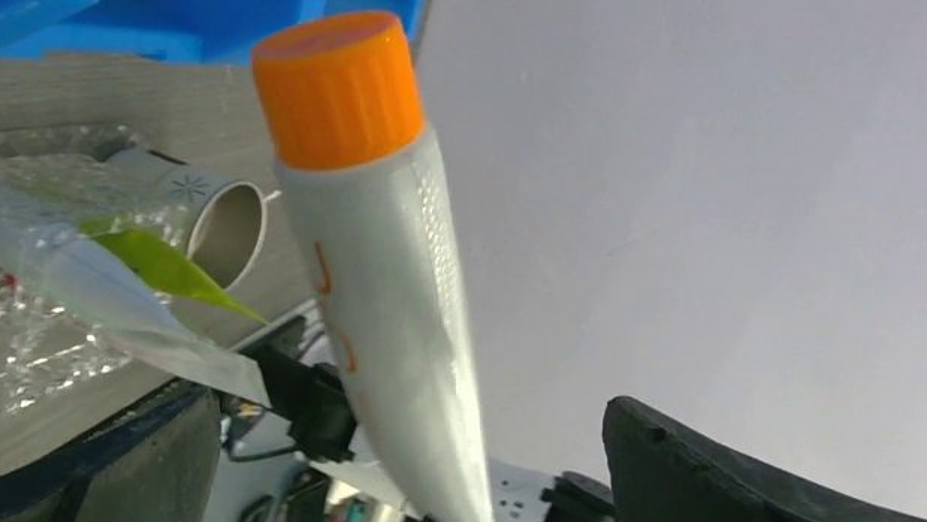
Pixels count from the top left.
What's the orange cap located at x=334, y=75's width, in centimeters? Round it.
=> 3 cm
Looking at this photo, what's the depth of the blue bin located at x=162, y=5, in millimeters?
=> 354 mm
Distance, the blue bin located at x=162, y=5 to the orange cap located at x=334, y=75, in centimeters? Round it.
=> 31 cm
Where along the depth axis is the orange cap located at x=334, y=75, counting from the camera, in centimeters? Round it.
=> 10 cm
